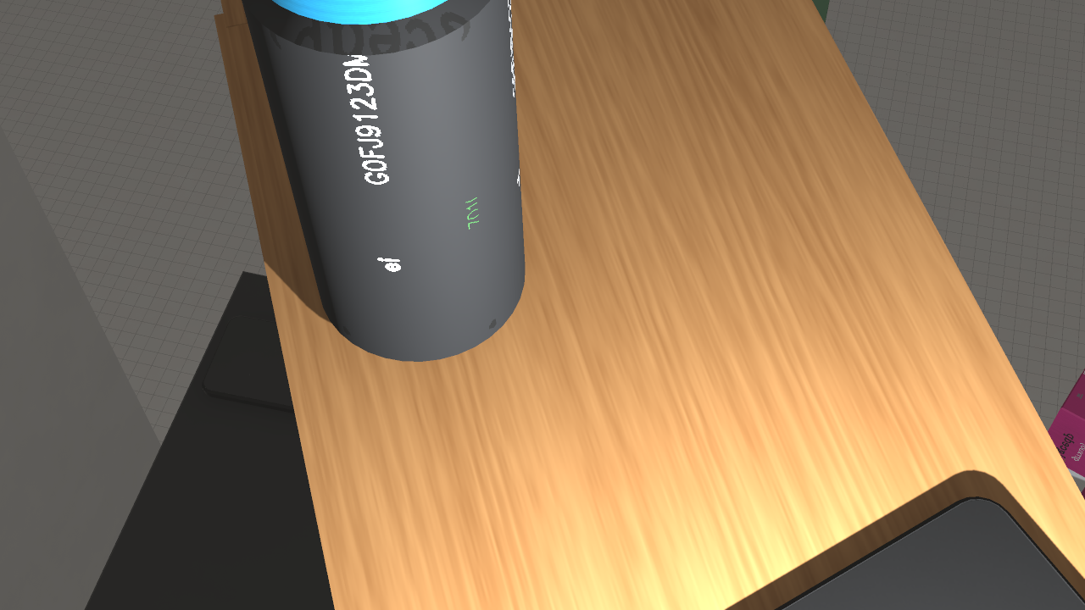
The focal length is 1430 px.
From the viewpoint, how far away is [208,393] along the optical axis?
1.049 meters

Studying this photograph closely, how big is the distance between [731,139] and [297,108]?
0.182 m

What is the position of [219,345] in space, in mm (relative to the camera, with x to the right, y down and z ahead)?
(-242, 30, 1070)

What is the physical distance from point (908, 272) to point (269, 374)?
2.269 ft

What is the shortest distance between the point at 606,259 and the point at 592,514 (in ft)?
0.289

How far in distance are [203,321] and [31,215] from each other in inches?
28.44

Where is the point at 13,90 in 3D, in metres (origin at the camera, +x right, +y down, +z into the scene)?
(-0.770, -0.313, 2.083)

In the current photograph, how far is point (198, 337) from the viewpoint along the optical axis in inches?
72.09

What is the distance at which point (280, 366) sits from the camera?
1059 mm

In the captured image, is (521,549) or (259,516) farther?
(259,516)

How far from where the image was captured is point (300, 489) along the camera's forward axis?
1010 millimetres

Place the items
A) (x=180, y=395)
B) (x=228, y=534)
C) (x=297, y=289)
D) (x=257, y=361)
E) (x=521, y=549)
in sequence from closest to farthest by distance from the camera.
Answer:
(x=521, y=549)
(x=297, y=289)
(x=228, y=534)
(x=257, y=361)
(x=180, y=395)

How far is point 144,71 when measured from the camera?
2098mm

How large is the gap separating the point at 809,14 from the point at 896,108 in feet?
5.196

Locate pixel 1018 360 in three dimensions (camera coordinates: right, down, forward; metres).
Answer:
(0.595, 0.069, 1.785)

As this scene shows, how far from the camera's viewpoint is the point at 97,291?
187.5 centimetres

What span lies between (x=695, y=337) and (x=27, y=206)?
829 millimetres

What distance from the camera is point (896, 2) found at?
2.144 meters

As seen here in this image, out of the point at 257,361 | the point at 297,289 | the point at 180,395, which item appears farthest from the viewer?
the point at 180,395

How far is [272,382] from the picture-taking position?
3.447 ft

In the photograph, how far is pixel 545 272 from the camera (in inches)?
17.52

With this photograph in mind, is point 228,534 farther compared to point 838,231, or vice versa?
point 228,534
